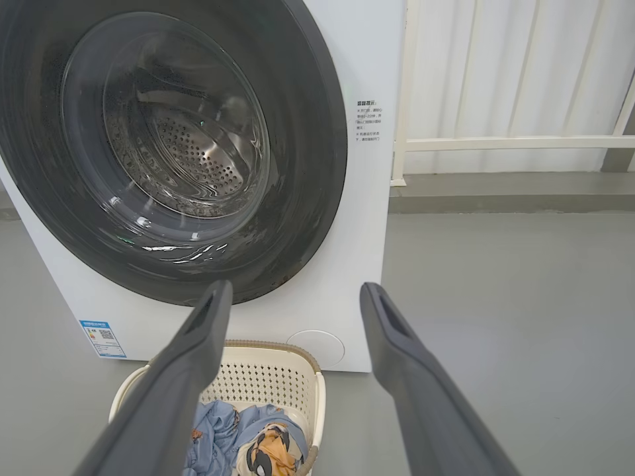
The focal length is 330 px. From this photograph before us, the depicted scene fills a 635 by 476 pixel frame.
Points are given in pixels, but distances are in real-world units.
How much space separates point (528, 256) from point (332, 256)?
2.385ft

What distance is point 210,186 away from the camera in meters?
0.491

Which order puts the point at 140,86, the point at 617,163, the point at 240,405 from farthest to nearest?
the point at 617,163 → the point at 240,405 → the point at 140,86

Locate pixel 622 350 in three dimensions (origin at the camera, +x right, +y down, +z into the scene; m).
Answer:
(0.583, 0.215, 0.667)

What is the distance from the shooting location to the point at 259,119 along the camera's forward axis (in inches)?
15.24

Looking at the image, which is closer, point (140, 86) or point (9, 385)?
point (140, 86)

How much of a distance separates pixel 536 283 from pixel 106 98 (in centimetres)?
97.3

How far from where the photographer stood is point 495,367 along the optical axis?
642mm

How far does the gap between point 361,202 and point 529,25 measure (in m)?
1.034

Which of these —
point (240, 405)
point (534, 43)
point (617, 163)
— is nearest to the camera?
point (240, 405)

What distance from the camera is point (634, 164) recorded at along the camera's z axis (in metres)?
1.286

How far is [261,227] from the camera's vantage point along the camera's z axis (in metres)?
0.435

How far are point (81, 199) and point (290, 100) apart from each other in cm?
34.1

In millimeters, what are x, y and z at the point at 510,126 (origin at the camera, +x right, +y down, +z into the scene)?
(645, -376, 1167)

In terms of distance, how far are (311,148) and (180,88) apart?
204 millimetres

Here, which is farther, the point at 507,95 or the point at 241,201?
the point at 507,95

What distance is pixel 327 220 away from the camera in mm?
402

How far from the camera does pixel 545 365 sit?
64.2cm

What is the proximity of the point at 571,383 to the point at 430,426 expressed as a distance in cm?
71.8

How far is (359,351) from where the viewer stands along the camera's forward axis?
1.913ft

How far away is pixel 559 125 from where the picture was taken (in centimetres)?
117.3

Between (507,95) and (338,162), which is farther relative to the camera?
(507,95)

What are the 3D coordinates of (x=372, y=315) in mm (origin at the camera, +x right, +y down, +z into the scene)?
(16, 23, 100)
